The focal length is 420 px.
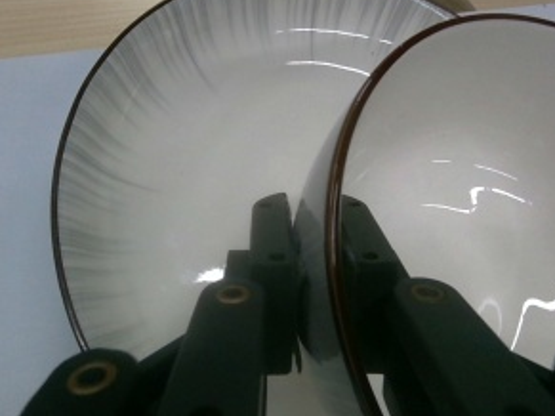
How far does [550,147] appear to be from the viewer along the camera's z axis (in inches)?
4.39

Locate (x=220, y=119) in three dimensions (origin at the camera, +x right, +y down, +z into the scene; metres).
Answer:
(-0.020, -0.031, 0.144)

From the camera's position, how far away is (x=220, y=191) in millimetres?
136

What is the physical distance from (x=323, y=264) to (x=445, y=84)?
0.06 metres

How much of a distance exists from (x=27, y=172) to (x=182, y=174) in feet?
0.16

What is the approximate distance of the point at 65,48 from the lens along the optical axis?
17.6 centimetres

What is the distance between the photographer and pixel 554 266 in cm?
11.8

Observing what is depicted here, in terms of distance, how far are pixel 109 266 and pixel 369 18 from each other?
0.13 m

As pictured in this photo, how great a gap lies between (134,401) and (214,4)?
12.7cm

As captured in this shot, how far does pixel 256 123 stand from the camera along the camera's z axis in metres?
0.15

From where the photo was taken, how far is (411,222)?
129 millimetres

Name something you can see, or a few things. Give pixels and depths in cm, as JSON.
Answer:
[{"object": "plate", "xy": [176, 165], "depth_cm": 13.2}]

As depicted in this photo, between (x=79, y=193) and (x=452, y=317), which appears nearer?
(x=452, y=317)

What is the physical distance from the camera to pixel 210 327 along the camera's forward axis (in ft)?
0.20

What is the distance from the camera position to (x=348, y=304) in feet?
0.22

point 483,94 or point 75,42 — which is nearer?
point 483,94

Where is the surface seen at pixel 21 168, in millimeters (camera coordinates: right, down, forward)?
(-80, -12, 127)

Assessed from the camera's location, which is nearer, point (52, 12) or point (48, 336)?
point (48, 336)
